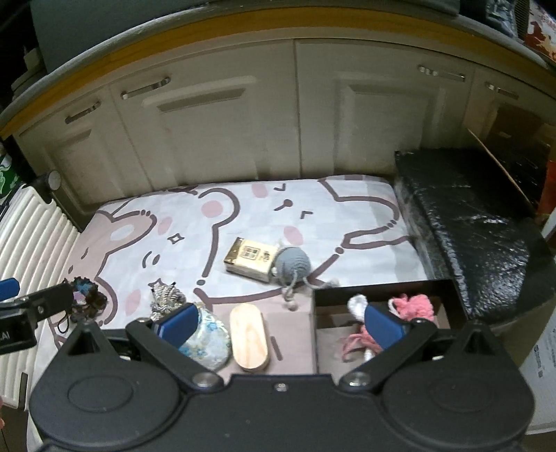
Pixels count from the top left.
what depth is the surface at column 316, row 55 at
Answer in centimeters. Depth: 32.1 centimeters.
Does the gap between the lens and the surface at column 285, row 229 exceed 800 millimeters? No.
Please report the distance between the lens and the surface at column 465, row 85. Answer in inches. About 13.1 inches.
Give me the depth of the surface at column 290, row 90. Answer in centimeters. It's about 36.8 centimeters away.
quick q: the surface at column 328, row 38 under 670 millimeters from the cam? Yes.
